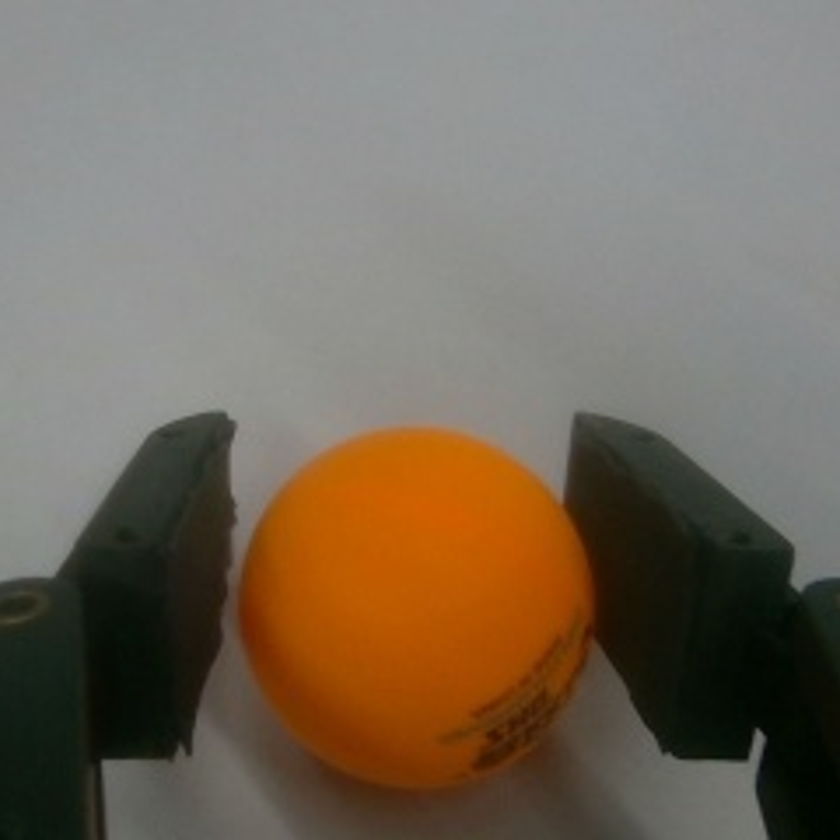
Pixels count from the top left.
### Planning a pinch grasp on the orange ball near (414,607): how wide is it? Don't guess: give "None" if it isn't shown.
1.4 inches, roughly.

